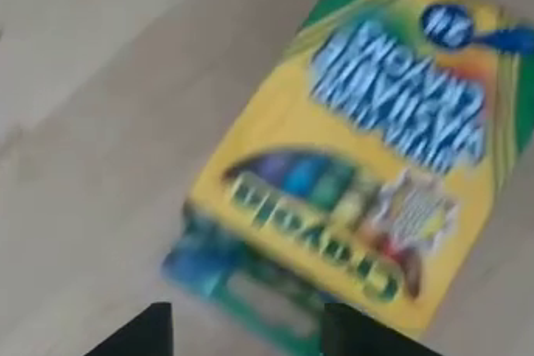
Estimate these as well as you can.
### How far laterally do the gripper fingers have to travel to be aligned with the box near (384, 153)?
The TCP must translate sideways to align with the box, by 0.040 m to the right.

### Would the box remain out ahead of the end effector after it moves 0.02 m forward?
yes

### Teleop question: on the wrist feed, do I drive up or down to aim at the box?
Pointing the TCP at the box means moving it in the image up.

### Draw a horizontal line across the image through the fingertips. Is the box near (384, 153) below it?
No.

